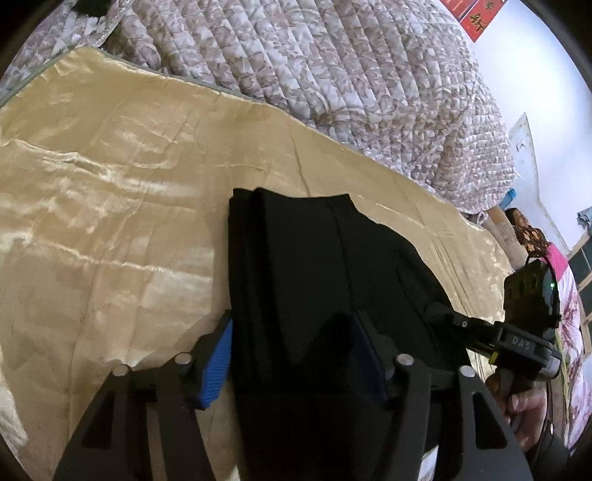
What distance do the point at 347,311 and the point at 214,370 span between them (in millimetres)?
84

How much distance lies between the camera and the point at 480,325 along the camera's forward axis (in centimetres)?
12.6

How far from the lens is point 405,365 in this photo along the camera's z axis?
0.07m

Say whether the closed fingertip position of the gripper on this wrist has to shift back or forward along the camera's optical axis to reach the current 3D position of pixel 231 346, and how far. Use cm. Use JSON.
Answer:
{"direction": "back", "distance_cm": 2.9}

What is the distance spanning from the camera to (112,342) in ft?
0.24

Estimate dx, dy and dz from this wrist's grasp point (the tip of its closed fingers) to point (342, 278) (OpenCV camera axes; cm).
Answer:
(3.3, -1.9, 1.6)

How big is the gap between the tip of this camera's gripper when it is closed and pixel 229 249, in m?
0.06

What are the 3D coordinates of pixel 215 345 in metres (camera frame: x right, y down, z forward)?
(-0.032, 0.037, 0.084)

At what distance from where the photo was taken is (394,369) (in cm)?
6.9

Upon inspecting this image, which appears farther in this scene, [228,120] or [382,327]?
[228,120]

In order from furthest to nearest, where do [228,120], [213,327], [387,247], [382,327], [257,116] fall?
[257,116]
[228,120]
[387,247]
[382,327]
[213,327]

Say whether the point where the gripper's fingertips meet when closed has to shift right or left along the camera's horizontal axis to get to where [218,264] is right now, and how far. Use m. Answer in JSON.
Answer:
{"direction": "left", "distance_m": 0.044}

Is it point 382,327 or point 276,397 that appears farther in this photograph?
point 382,327

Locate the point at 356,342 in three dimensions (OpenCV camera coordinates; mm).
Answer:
(31, 43, 102)

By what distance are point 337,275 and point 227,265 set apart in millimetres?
70

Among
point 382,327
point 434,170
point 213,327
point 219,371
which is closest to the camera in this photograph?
point 219,371

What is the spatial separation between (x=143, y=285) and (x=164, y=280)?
0.01 m

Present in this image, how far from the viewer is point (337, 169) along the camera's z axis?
0.29m

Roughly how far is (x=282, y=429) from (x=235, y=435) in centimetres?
2.2

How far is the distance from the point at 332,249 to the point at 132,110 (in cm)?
24.2

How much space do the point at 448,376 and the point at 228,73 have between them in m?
0.44

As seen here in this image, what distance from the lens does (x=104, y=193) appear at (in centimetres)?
11.3

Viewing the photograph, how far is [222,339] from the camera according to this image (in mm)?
91

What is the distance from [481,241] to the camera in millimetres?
578

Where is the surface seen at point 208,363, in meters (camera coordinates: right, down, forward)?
(-0.031, 0.040, 0.073)

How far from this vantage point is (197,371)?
2.70 inches
